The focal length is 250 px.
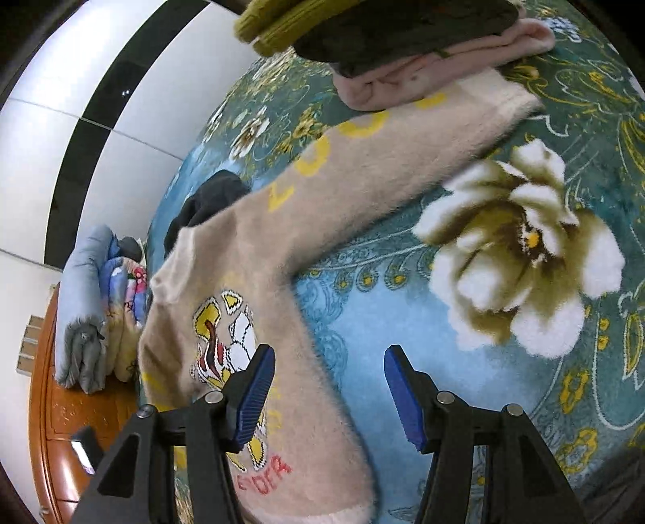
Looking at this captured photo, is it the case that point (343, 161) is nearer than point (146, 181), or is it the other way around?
point (343, 161)

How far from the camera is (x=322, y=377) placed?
7.92 inches

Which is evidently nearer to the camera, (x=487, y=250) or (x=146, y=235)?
(x=487, y=250)

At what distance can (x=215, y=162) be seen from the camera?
0.59 meters

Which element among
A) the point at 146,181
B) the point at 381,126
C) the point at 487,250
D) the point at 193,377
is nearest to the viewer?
the point at 487,250

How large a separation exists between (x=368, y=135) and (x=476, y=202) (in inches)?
4.50

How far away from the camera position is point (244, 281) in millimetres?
289

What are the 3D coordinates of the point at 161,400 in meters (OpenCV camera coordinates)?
(-0.272, 0.193, 0.307)

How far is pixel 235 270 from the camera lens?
0.31 metres

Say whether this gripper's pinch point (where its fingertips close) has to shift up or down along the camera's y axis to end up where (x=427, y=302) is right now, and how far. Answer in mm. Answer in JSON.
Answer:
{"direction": "up", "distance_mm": 23}

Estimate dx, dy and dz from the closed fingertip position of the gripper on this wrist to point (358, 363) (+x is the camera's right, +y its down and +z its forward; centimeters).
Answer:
(2.5, 2.9, 6.4)

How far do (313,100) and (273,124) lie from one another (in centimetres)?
11.1

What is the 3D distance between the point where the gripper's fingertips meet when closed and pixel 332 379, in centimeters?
9.0

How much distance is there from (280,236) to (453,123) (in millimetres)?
203

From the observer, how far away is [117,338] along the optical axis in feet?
2.26

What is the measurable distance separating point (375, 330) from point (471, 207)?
121mm

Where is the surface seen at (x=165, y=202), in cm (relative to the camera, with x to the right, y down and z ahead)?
(-82.2, -41.6, 102.1)

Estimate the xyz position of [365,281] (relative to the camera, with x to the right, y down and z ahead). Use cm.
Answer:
(3.3, -0.2, 20.7)

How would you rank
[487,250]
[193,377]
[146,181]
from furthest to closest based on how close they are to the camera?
[146,181], [193,377], [487,250]

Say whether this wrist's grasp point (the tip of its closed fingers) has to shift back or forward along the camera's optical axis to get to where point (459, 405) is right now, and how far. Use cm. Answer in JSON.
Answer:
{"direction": "back", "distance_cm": 6.4}

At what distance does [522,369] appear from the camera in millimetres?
111

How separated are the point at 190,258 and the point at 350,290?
0.818 ft

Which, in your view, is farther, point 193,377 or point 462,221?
point 193,377

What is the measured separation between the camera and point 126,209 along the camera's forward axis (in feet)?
3.82

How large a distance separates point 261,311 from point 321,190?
0.14m

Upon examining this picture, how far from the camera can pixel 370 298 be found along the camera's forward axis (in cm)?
19.9

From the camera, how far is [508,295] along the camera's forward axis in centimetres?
12.8
